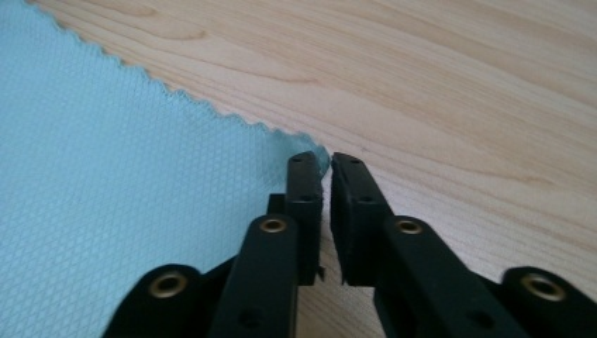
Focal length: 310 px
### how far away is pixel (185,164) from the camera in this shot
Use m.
0.115 m

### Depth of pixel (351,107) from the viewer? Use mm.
145 mm

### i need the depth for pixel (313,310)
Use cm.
10.7 cm

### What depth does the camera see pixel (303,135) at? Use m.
0.133 m

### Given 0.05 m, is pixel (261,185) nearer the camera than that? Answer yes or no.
No

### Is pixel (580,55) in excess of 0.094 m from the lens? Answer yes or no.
Yes

